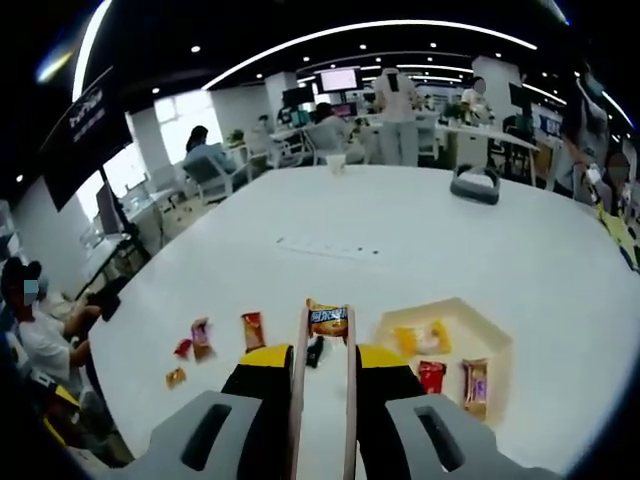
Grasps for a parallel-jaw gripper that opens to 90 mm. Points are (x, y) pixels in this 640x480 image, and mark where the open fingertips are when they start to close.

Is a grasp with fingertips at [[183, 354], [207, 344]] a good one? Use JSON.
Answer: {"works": false, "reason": "finger_hits_object"}

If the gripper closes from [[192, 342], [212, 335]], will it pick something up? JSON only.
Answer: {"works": true}

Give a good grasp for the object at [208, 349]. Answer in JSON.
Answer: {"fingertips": [[191, 343], [214, 334]]}

